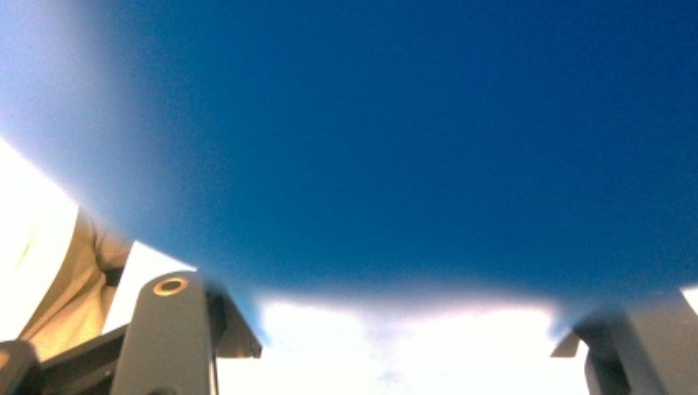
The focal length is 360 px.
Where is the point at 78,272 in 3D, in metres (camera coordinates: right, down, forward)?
(-0.254, 0.071, 0.332)

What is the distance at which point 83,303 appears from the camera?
31.0 centimetres

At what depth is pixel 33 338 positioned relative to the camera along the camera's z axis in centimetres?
27.5

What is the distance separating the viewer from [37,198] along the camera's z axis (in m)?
0.310

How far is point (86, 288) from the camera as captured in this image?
332 mm

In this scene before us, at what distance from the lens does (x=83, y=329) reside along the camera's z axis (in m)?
0.291

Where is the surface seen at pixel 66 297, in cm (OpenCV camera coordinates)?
(-24.8, 8.8, 31.1)

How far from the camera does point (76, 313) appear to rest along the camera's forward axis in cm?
29.8

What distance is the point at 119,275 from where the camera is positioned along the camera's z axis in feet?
1.229

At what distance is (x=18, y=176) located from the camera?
306mm

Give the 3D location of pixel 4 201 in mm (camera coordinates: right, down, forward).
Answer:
(-284, 4, 293)

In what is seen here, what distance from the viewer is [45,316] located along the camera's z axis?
0.289 metres
